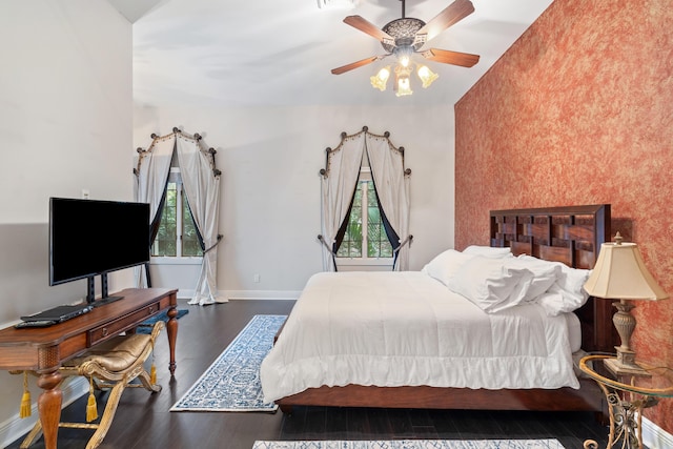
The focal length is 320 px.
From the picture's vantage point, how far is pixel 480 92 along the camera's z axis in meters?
4.02

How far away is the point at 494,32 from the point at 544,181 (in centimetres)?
150

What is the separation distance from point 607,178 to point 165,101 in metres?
5.32

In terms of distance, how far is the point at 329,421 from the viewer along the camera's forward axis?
2084mm

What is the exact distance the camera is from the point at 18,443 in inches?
73.4

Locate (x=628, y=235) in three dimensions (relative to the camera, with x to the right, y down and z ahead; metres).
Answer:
(1.78, 0.06, 1.96)

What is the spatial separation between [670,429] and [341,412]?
1.83 meters

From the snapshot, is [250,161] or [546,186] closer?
[546,186]

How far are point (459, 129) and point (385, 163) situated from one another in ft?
3.85

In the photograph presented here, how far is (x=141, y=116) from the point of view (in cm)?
503

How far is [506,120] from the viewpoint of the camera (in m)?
3.38

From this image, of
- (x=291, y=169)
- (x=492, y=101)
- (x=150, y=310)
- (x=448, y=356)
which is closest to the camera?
(x=448, y=356)

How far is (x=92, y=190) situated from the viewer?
2494 mm

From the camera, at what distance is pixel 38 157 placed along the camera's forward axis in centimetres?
206

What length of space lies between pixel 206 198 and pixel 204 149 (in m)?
0.76

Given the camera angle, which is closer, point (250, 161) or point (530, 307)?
point (530, 307)

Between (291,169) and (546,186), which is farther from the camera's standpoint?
(291,169)

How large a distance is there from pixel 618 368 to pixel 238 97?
4.84 metres

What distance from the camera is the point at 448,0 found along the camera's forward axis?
2.61 meters

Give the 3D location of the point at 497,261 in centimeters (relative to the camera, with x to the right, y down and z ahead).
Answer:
(124, 28, 247)

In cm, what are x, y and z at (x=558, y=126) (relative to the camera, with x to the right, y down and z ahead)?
(179, -79, 258)

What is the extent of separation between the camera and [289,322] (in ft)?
7.02

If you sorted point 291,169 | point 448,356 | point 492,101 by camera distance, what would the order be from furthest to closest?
point 291,169 > point 492,101 > point 448,356
